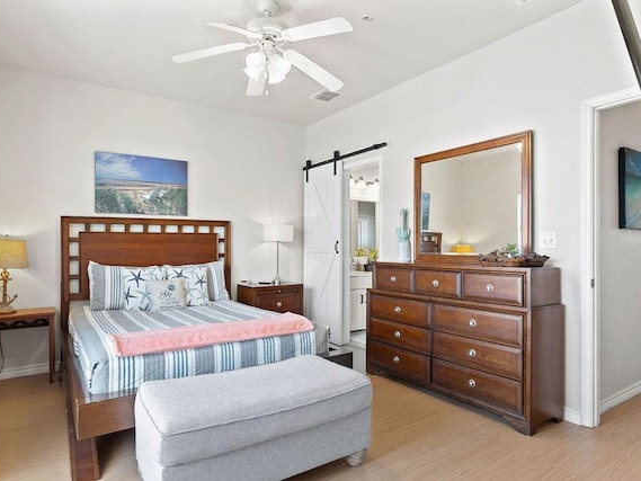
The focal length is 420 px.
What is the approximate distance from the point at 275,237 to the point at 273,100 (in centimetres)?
156

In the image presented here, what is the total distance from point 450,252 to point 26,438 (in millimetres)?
3373

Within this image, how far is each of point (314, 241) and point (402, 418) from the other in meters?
2.82

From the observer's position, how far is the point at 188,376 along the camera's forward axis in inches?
91.6

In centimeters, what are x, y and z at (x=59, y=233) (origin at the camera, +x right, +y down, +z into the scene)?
(-252, -7, 395)

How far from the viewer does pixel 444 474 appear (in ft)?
7.30

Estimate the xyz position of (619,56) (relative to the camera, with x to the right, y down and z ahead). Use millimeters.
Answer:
(1862, -1147, 2668)

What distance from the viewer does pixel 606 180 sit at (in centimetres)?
309

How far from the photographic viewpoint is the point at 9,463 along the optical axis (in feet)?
7.43

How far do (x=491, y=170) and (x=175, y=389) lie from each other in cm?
279

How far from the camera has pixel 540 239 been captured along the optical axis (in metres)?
3.07

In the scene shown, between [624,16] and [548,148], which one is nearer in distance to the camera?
[624,16]

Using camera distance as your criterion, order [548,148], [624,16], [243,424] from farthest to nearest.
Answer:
[548,148] → [243,424] → [624,16]

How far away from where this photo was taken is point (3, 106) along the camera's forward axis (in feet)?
12.2

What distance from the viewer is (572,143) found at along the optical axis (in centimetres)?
290

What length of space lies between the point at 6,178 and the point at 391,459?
3.97m

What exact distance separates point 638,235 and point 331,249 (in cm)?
293

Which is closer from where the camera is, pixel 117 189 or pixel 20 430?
pixel 20 430

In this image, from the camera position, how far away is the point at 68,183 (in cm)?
401

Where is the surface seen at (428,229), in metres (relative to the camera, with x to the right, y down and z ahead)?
(0.99, -0.10, 3.88)

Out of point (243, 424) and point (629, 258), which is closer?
point (243, 424)

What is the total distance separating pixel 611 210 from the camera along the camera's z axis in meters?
3.15

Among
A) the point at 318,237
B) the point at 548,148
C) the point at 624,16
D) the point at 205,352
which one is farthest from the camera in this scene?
the point at 318,237
